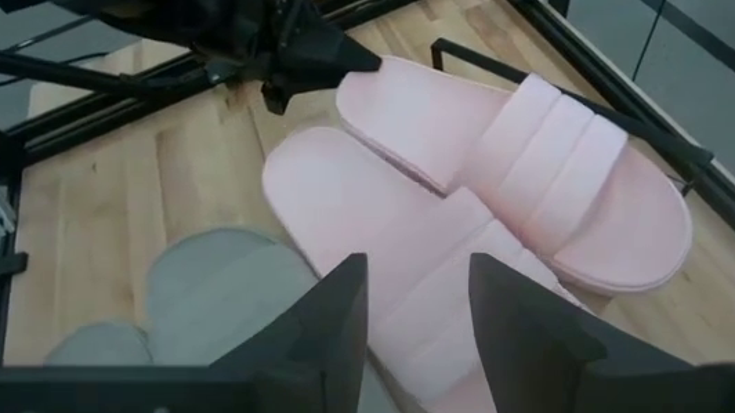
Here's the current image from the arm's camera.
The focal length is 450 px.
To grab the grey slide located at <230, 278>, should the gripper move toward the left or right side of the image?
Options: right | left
left
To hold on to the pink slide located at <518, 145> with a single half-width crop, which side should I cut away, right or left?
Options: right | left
left
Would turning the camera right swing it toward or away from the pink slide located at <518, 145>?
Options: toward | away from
toward
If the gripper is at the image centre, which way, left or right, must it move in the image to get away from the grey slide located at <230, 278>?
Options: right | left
right
